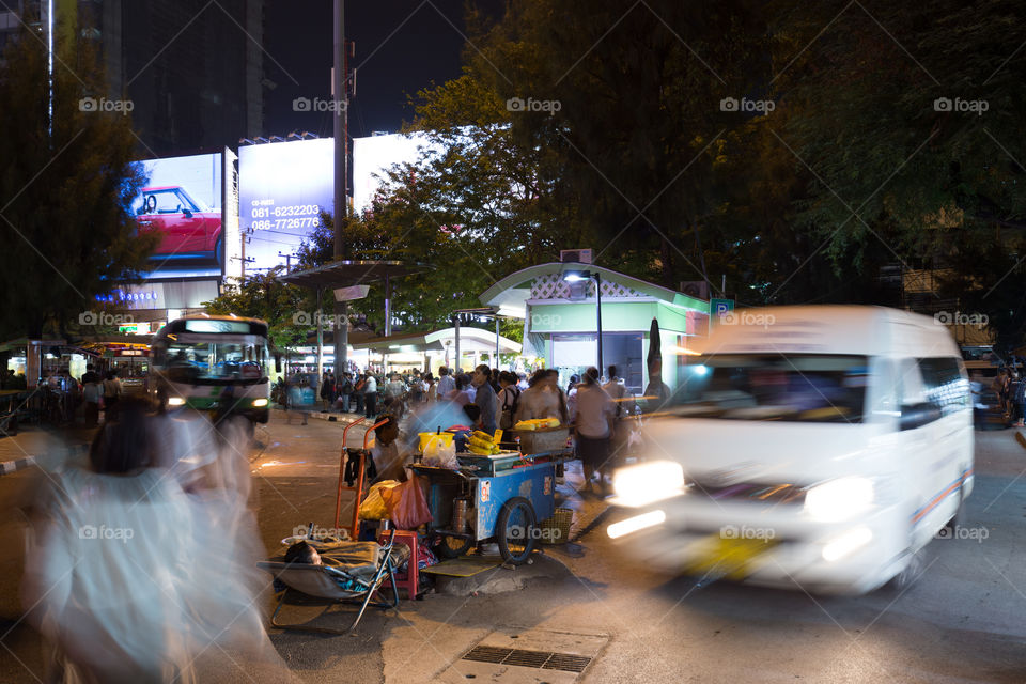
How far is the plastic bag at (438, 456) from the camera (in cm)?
651.6
